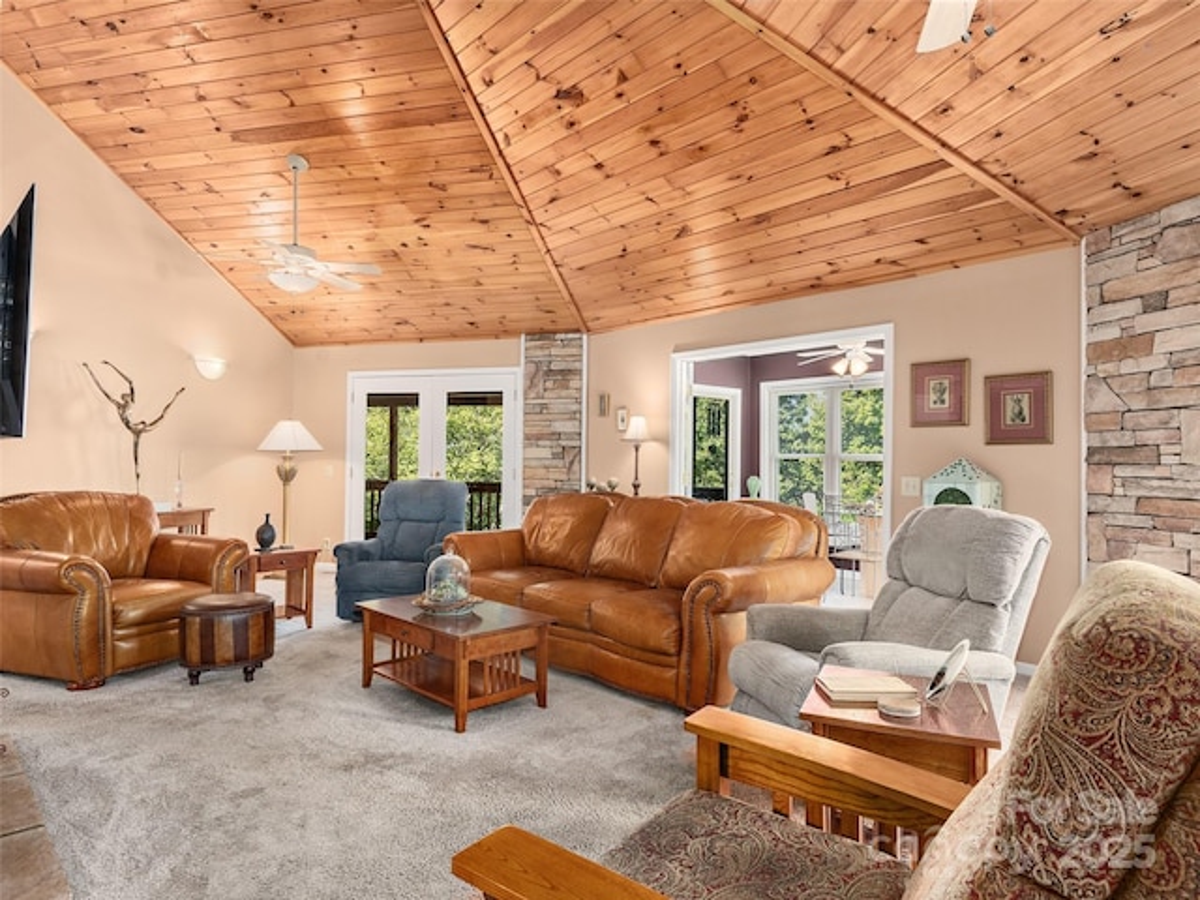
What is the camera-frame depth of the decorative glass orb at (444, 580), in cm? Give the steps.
Edges: (447, 551), (447, 607)
Actual size across the line of sight ~ 26.6 cm
Apparent size = 607 - 551 = 56 px
Focal length ~ 730 px
Depth = focal length * actual size / apparent size = 730 * 26.6 / 56 = 346.8 cm
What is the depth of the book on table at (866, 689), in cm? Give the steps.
Edges: (814, 684), (917, 694)
Actual size across the line of sight ~ 27.5 cm
Apparent size = sqrt((917 - 814)**2 + (694 - 684)**2) = 103 px
Depth = focal length * actual size / apparent size = 730 * 27.5 / 103 = 194.9 cm
